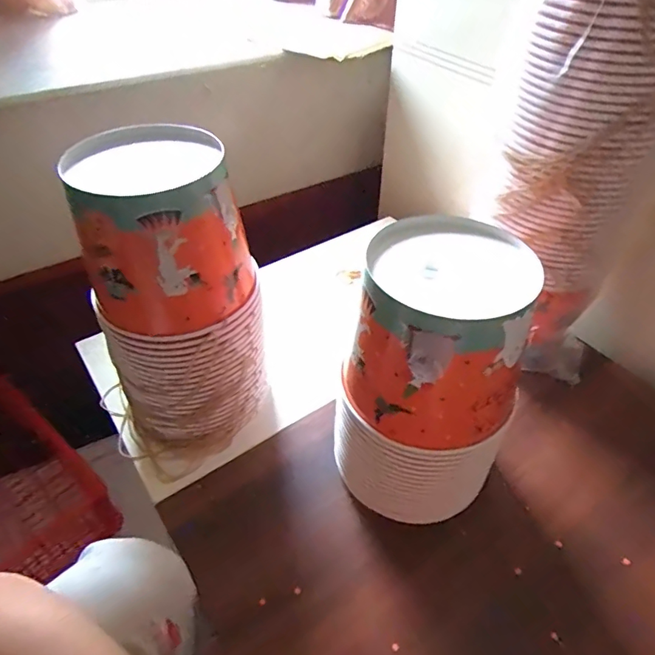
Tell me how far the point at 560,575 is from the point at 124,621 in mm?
374

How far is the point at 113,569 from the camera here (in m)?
0.368

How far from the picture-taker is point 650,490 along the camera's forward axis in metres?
0.509

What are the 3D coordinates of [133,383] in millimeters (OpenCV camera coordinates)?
(-193, 56, 482)

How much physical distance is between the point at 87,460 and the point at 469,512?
79.3 cm

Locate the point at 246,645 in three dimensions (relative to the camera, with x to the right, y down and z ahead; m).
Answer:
(-0.068, 0.268, 0.407)

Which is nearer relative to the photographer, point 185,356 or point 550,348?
point 185,356

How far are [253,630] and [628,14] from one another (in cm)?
58.2

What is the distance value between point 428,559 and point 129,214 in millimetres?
400

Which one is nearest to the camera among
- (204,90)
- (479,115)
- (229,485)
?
(229,485)

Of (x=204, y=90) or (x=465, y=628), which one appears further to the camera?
(x=204, y=90)

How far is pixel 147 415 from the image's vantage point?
19.95 inches

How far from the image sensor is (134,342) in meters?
0.444

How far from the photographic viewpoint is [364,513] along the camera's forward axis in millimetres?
491

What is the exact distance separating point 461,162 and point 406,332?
84.5 cm

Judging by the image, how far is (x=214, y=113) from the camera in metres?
0.843

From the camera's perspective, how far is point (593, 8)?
37.9 cm

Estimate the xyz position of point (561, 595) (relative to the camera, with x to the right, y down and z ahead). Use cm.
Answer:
(21.1, 24.1, 43.4)

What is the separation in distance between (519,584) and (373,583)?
133mm

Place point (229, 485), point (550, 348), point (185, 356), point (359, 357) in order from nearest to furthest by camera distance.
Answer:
point (359, 357) < point (185, 356) < point (229, 485) < point (550, 348)

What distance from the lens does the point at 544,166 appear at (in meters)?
0.464

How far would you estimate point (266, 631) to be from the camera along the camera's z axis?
41.3 cm

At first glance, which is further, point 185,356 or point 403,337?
point 185,356
